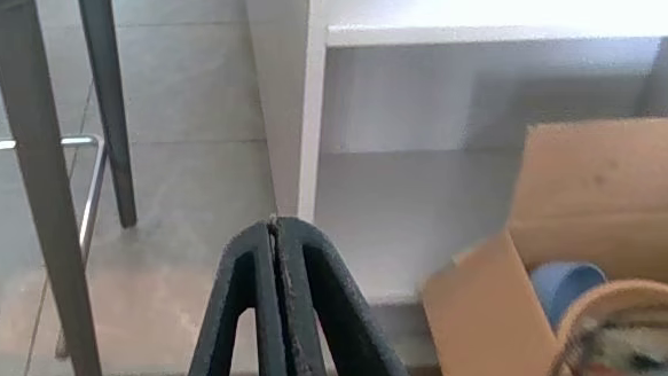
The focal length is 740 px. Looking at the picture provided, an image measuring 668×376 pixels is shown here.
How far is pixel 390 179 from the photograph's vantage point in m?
1.135

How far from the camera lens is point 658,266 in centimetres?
95.5

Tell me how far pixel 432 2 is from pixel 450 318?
0.336 meters

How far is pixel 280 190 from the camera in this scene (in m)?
1.028

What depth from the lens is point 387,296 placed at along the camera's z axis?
0.924 m

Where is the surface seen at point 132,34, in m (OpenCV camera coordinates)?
(-0.508, -0.381, 1.838)

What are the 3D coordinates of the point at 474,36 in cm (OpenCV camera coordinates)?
(12.9, -14.1, 74.8)

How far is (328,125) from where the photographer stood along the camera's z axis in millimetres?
1173

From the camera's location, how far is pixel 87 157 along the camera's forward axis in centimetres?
136.9

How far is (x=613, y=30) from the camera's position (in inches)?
30.64

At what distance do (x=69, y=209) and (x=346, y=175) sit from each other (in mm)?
526

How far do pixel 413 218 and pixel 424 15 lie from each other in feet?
1.220

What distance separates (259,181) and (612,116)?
1.882 ft

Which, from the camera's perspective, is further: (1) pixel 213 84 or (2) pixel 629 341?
(1) pixel 213 84

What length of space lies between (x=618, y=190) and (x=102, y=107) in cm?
68.7

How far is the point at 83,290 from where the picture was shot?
2.443ft

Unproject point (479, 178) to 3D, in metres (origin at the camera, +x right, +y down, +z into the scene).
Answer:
(0.210, -0.010, 1.153)

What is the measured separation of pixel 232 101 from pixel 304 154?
0.822 meters

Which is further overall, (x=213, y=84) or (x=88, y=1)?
(x=213, y=84)

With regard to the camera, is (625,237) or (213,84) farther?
(213,84)

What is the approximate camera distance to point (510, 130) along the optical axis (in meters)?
1.223
